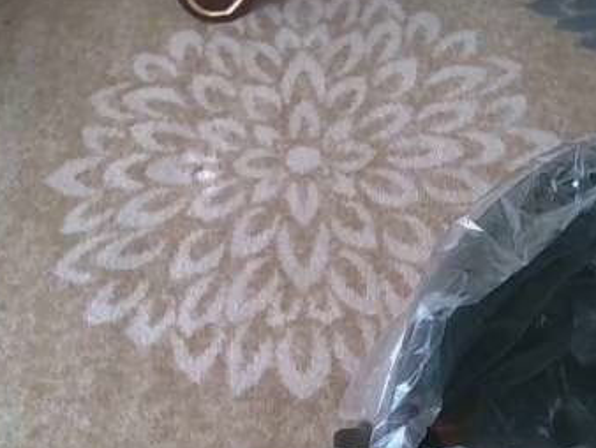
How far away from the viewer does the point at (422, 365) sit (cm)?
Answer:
It's roughly 16.2cm from the lens.
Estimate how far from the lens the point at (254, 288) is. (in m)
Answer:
0.565m or so.
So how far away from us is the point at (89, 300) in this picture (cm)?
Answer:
That's 57.5cm.
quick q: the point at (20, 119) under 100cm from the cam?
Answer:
Yes
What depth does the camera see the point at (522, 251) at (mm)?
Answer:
I'd say 178mm.
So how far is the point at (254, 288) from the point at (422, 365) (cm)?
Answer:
The distance is about 40.8cm.
